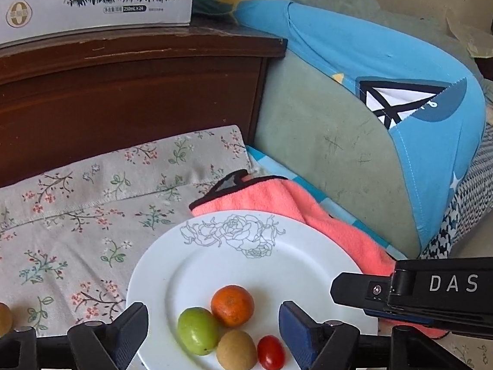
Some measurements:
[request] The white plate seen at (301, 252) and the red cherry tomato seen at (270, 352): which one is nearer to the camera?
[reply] red cherry tomato
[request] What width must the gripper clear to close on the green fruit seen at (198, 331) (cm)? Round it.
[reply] 3
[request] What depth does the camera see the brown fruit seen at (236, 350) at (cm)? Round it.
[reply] 20
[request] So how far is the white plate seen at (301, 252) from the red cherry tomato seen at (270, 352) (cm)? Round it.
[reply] 12
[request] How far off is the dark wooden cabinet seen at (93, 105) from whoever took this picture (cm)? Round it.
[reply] 33
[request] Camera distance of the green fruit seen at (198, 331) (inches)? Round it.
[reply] 8
